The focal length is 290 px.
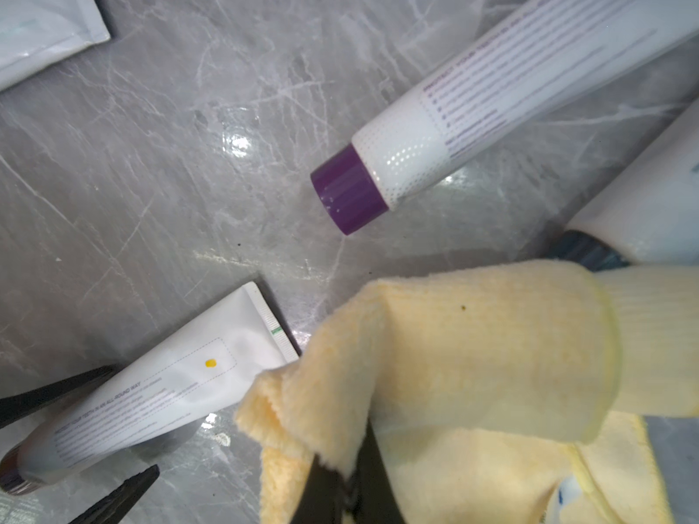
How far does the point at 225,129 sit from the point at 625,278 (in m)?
0.156

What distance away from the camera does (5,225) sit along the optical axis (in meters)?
0.161

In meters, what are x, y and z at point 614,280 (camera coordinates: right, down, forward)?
(0.077, 0.005, 0.086)

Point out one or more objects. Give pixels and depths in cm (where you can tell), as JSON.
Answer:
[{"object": "folded yellow cloth", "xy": [482, 345]}, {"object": "purple-capped tube", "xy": [459, 105], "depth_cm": 9.2}, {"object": "dark-capped tube", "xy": [686, 182], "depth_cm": 8.8}]

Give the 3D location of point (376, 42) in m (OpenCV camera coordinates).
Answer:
(0.011, -0.082, 0.116)

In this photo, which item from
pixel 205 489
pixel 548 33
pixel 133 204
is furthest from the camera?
pixel 205 489

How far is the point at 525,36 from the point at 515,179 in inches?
1.80

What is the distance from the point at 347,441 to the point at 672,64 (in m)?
0.159

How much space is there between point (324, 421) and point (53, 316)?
0.621 feet

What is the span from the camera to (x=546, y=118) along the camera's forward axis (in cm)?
11.1

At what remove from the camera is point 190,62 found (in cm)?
12.9

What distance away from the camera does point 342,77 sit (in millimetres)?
120

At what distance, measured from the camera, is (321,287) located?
139 mm

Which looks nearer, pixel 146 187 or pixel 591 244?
pixel 591 244

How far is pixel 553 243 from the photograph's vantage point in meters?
0.119

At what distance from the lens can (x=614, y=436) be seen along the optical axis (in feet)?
0.387

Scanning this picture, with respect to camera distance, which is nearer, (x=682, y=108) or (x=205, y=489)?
(x=682, y=108)

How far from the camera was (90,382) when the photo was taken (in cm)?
16.0
